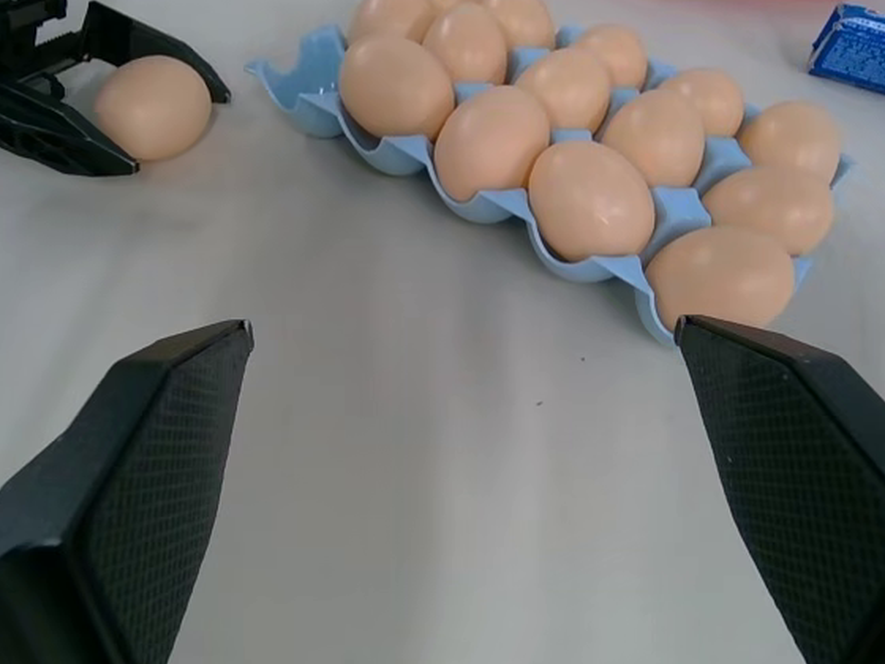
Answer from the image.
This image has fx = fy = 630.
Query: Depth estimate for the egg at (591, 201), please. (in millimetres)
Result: Somewhere near 216 mm.
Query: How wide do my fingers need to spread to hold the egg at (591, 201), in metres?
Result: The egg at (591, 201): about 0.04 m.
